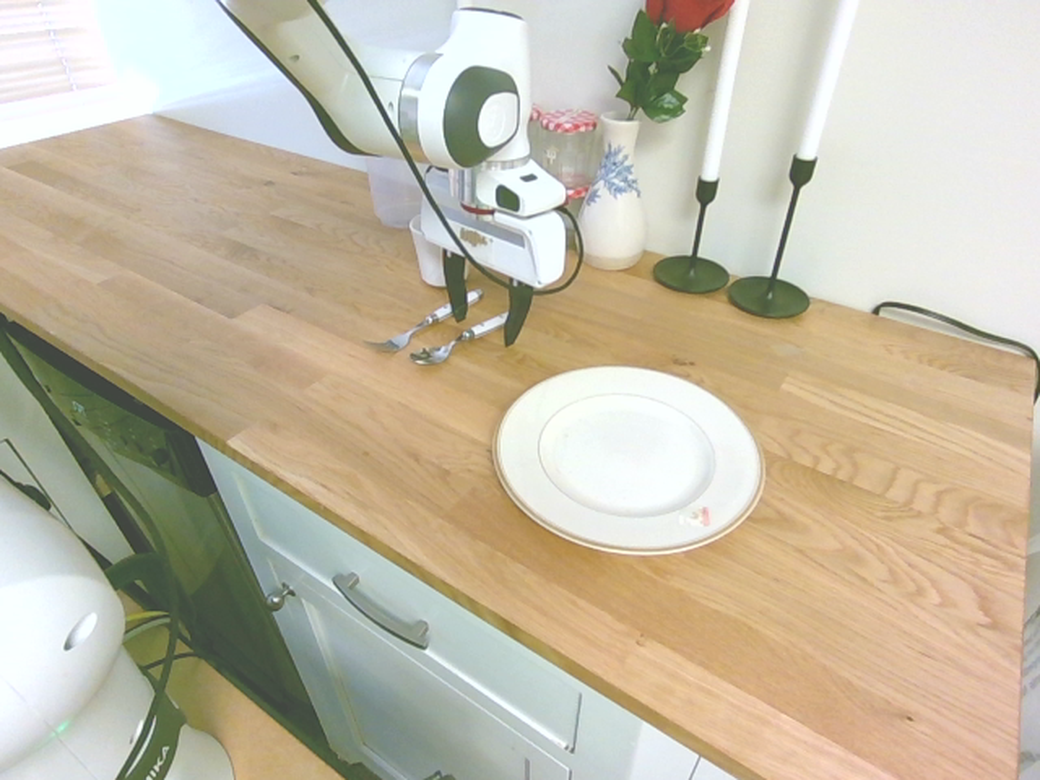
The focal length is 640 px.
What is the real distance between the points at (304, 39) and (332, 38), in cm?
3.9
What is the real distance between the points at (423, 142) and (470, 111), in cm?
5.0
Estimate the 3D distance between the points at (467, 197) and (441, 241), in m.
0.106
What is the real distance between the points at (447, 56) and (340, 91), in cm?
10.0
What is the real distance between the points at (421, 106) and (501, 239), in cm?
18.5
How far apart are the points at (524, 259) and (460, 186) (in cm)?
10.0
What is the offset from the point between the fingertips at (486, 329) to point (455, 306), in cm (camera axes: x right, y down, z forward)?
-3.9, -2.9, 0.6
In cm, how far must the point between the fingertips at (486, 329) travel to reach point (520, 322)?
6.1
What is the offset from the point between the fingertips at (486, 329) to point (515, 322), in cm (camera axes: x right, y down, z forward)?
3.7, -0.3, -5.2
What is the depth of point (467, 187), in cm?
66.1
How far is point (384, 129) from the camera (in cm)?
56.4
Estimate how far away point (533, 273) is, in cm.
68.0
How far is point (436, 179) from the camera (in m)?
0.737
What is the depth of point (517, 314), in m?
0.741
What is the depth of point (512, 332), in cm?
75.6
